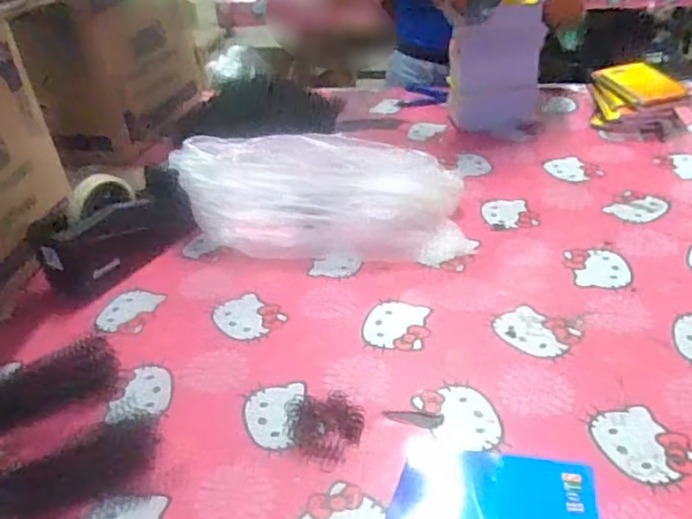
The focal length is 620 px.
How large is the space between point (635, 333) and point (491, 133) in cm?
55.5

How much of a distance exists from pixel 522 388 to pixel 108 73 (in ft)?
2.876

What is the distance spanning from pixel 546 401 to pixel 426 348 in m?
0.133

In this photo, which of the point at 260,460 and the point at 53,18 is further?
the point at 53,18

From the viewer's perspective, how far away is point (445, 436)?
55.6 cm

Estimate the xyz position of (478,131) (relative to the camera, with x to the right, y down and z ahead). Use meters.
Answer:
(0.240, -0.231, 1.120)

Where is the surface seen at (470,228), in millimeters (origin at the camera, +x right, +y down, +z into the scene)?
(170, -43, 850)

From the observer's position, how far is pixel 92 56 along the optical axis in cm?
103.9

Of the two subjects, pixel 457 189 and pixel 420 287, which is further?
pixel 457 189

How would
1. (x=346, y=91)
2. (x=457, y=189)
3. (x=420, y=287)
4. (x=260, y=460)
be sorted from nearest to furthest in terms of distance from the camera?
(x=260, y=460) → (x=420, y=287) → (x=457, y=189) → (x=346, y=91)

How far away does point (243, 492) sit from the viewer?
1.757 ft

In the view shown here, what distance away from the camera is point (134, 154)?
45.64 inches

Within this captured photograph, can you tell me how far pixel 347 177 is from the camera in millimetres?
816

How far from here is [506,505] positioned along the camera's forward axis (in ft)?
1.442

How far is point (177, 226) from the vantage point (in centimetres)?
86.5

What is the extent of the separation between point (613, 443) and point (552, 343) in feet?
0.432

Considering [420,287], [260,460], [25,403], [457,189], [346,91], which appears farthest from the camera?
[346,91]

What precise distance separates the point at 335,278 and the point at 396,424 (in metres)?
0.255

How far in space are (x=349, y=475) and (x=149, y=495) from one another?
0.572 feet

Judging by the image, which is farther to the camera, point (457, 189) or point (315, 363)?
point (457, 189)

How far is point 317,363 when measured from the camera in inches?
25.80

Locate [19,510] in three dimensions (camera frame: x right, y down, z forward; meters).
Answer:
(-0.281, 0.217, 0.534)

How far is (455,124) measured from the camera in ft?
3.776
